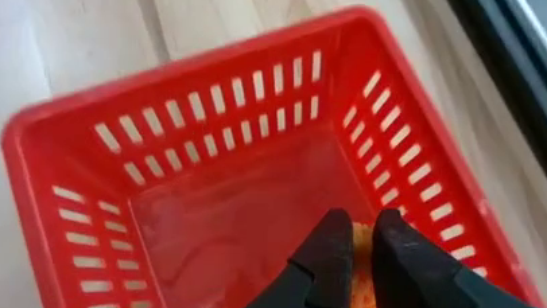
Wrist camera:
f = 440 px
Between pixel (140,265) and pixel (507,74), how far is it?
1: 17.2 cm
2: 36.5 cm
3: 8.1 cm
1: 17.2 cm
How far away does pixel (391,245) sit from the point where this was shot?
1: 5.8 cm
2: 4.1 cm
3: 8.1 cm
3: 8.1 cm
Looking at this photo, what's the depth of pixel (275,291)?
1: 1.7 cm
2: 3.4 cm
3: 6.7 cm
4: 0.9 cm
3: 6.7 cm
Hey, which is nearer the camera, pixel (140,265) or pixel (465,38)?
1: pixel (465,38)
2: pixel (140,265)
2: pixel (140,265)
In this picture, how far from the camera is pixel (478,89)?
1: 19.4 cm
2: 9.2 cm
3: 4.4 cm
1: 19.4 cm
